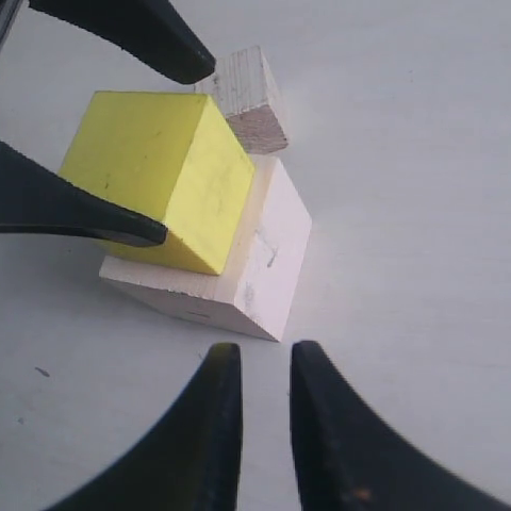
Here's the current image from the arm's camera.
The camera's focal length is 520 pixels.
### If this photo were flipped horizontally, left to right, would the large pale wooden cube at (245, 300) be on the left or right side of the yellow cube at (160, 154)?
Left.

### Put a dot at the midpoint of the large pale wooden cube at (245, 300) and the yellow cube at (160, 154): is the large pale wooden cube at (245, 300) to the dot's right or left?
Right.

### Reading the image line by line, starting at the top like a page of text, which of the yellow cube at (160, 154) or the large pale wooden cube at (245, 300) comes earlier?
The yellow cube.

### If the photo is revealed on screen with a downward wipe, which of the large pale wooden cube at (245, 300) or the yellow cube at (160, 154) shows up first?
The yellow cube.

